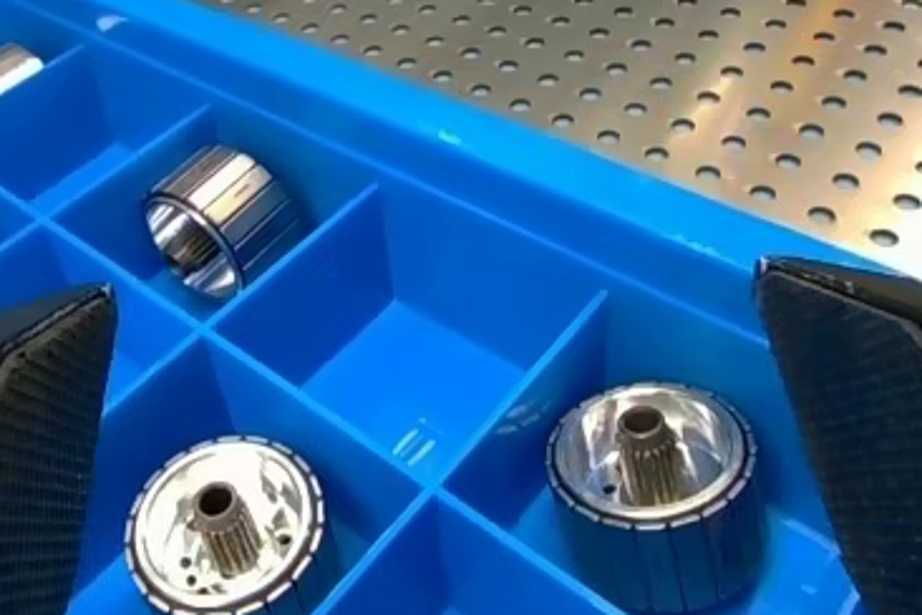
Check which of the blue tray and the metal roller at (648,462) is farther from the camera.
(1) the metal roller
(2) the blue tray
(2)
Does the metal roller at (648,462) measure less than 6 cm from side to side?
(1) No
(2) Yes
(2)
